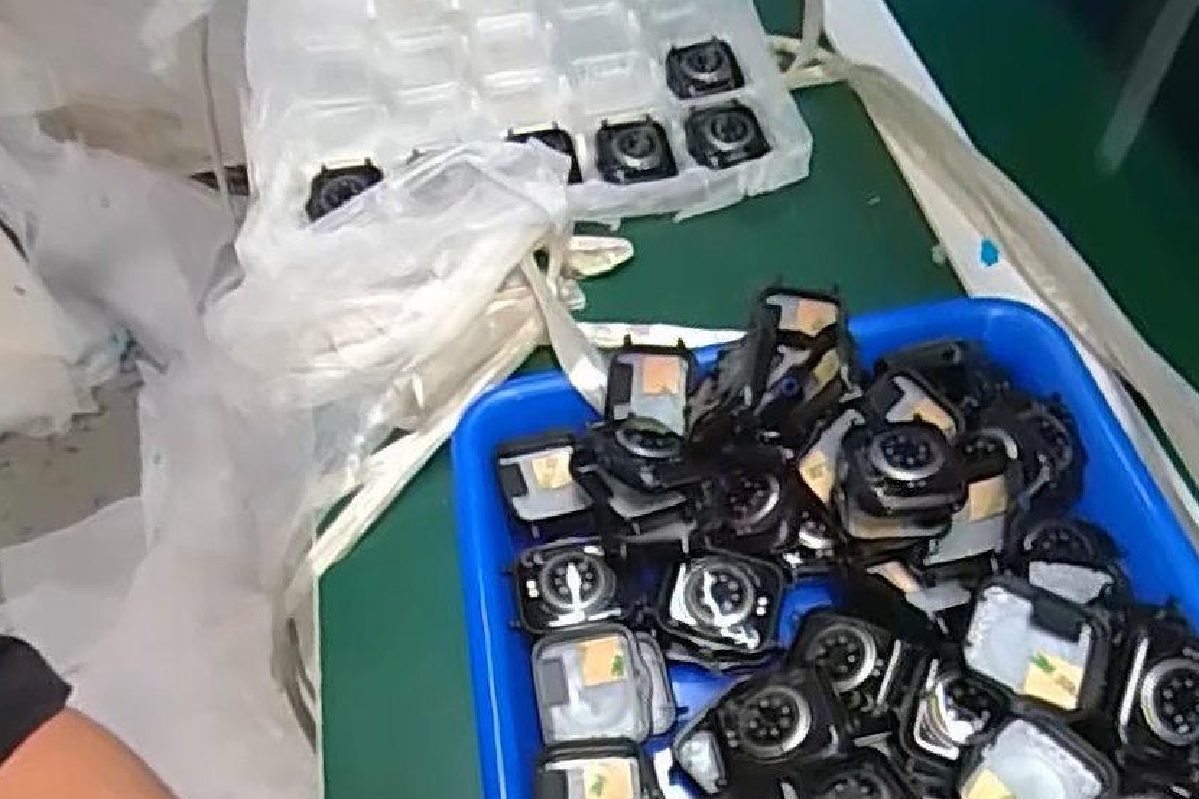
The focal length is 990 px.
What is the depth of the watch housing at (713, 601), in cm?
34.8
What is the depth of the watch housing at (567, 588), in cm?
35.6
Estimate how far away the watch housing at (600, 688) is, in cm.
34.0
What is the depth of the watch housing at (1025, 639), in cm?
30.7
